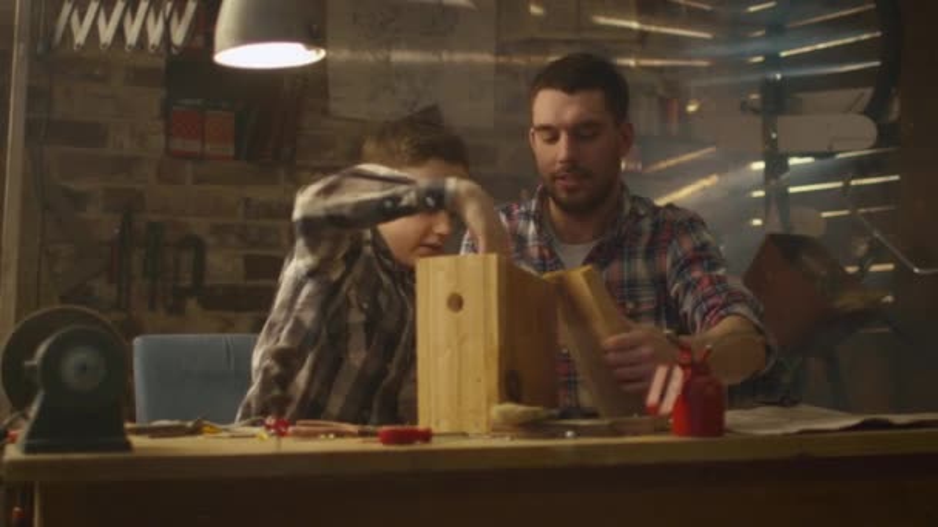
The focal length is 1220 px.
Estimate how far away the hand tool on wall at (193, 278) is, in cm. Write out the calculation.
Edges: (190, 234), (181, 313)
Actual span ≈ 21.9 cm
Span in the image = √((190 - 181)² + (313 - 234)²) = 80 px
Distance = focal length · actual span / span in the image = 1220 · 21.9 / 80 = 334.0 cm
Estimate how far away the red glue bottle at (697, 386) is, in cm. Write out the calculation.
Edges: (686, 347), (680, 436)
Actual span ≈ 9.9 cm
Span in the image = √((686 - 680)² + (436 - 347)²) = 89 px
Distance = focal length · actual span / span in the image = 1220 · 9.9 / 89 = 135.7 cm
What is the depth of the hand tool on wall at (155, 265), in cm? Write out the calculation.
Edges: (157, 221), (149, 309)
Actual span ≈ 24.0 cm
Span in the image = √((157 - 149)² + (309 - 221)²) = 88 px
Distance = focal length · actual span / span in the image = 1220 · 24.0 / 88 = 332.7 cm
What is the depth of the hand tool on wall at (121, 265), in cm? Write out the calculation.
Edges: (126, 206), (122, 312)
Actual span ≈ 28.3 cm
Span in the image = √((126 - 122)² + (312 - 206)²) = 106 px
Distance = focal length · actual span / span in the image = 1220 · 28.3 / 106 = 325.7 cm
